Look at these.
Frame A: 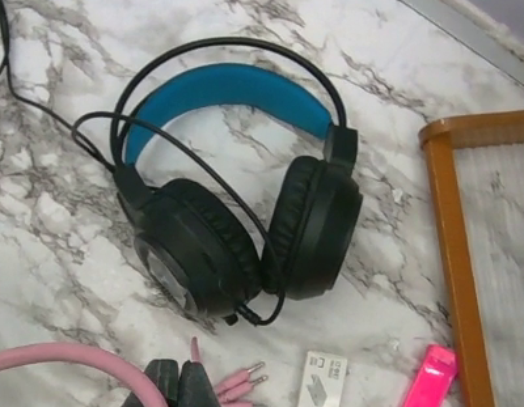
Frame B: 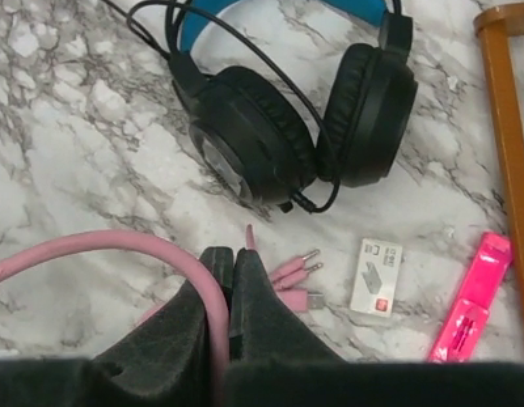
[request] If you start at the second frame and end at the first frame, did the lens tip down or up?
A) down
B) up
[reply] B
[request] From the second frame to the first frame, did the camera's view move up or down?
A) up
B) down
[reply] A
